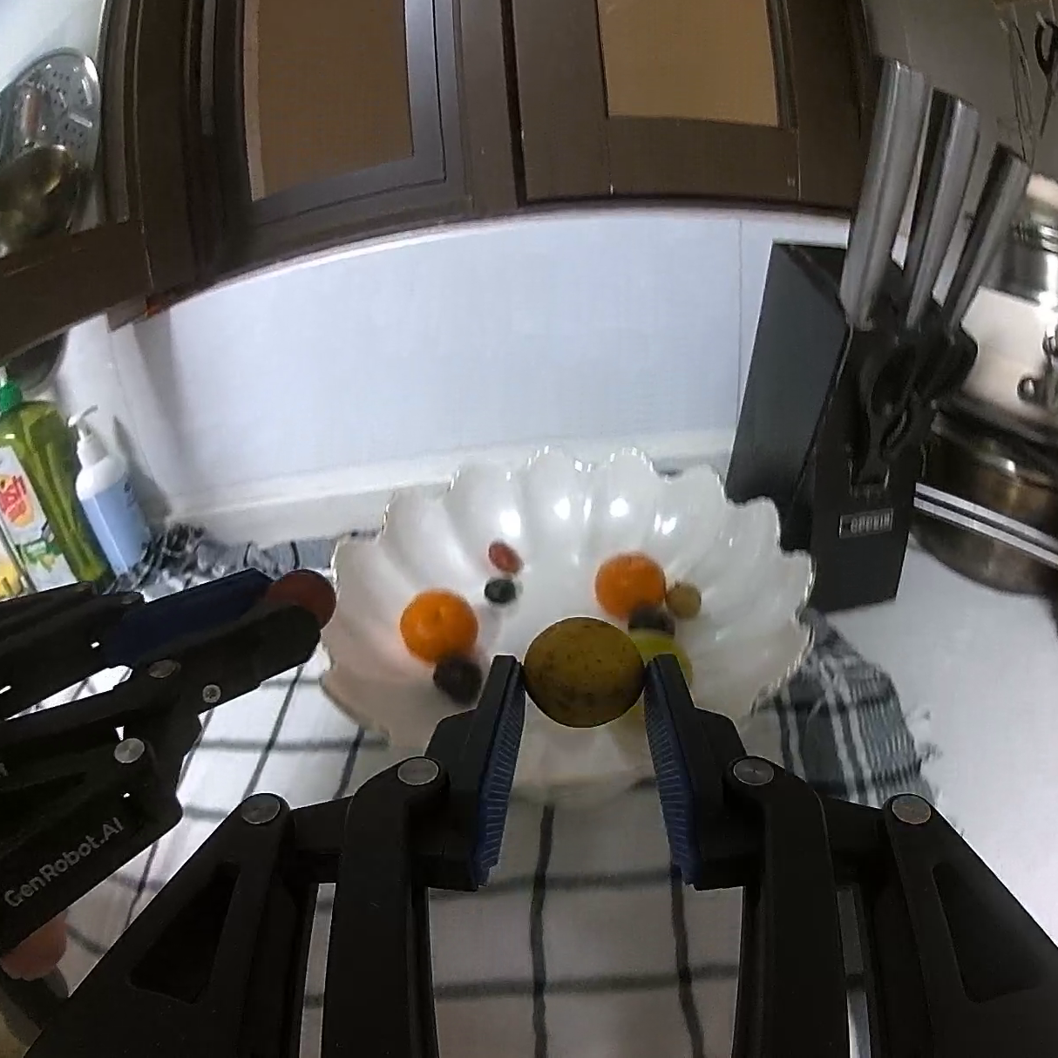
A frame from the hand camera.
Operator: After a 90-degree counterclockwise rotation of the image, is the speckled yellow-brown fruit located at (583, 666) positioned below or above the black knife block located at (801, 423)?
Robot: below
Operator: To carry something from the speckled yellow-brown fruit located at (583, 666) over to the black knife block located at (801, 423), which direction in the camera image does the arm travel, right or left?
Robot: right
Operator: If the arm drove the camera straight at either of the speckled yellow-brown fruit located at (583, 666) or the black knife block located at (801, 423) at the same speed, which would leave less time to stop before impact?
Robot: the speckled yellow-brown fruit
